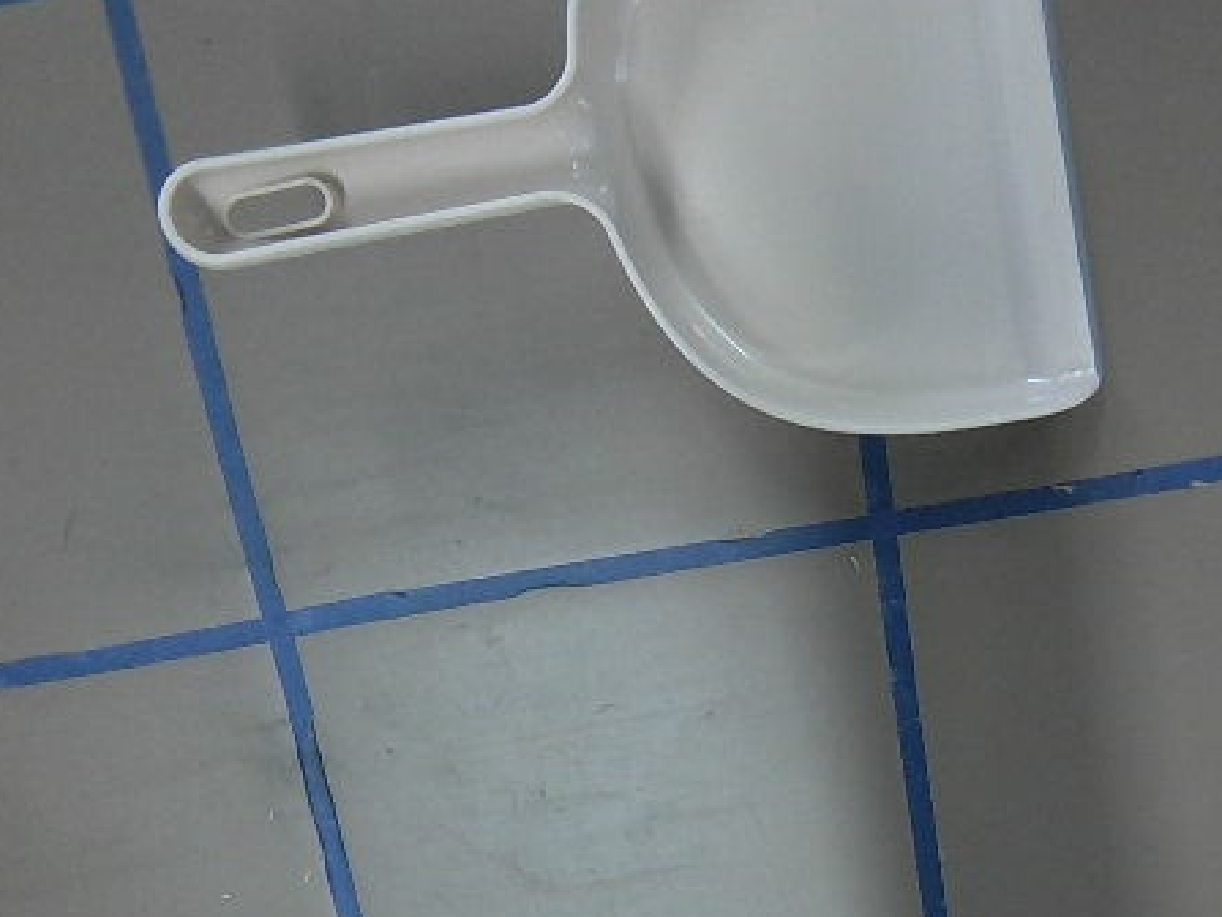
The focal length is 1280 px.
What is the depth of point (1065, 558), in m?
0.494
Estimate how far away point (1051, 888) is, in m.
0.528
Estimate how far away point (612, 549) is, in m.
0.492
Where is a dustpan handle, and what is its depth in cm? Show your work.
Location: (290, 200)
Endpoints: (163, 223), (590, 144)
Span in the image = √((590 - 163)² + (223 - 144)²) = 434 px
Physical span ≈ 12.9 cm
Distance from the camera = focal length · physical span / span in the image = 1280 · 12.9 / 434 = 38.0 cm
